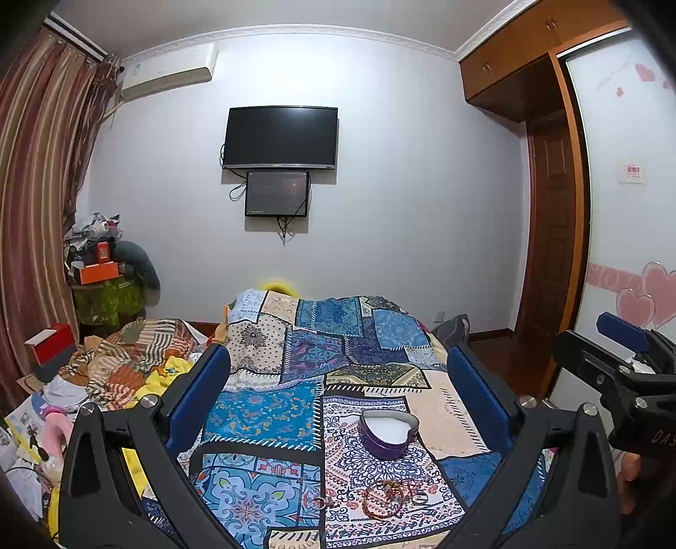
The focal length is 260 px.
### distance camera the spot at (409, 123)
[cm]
About 162.9 cm

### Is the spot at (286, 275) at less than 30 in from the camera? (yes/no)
No

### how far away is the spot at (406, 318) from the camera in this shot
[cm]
About 102.2 cm

